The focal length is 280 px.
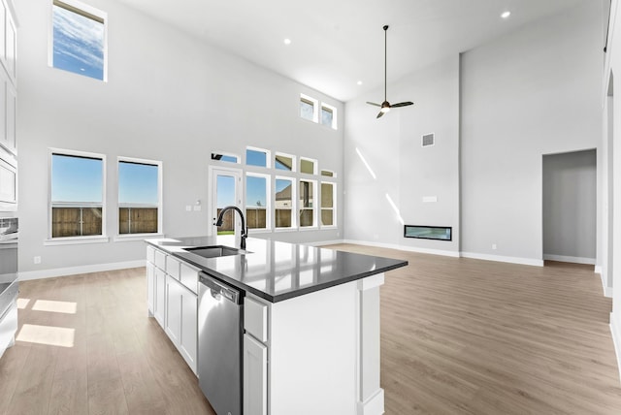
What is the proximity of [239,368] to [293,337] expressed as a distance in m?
0.33

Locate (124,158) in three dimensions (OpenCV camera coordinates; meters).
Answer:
(-3.56, -0.94, 5.30)

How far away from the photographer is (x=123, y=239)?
5281 millimetres

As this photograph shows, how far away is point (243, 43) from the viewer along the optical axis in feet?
21.3

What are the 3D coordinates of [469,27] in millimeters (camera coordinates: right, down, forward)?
(3430, -3892, 5980)

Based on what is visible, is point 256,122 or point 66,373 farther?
point 256,122

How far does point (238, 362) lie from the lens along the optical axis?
4.11 feet

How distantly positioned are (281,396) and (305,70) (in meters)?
8.10

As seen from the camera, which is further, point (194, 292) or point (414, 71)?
point (414, 71)

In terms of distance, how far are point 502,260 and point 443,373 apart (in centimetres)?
556

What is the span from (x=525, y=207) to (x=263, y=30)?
688cm

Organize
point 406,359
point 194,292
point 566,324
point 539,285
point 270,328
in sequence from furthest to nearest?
point 539,285 → point 566,324 → point 406,359 → point 194,292 → point 270,328

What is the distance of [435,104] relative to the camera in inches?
292

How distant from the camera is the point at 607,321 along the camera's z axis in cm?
285

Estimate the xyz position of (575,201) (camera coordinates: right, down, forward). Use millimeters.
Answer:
(5817, -138, 6062)

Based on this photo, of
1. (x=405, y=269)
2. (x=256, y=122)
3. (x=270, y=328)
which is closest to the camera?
(x=270, y=328)

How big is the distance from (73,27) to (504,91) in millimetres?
8797

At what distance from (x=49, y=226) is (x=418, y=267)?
6.70 meters

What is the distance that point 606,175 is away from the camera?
3.50 meters

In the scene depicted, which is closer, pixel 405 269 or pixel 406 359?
pixel 406 359

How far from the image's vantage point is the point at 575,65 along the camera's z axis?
17.7ft

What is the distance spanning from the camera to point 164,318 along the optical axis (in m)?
2.36

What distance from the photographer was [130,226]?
5.44 metres
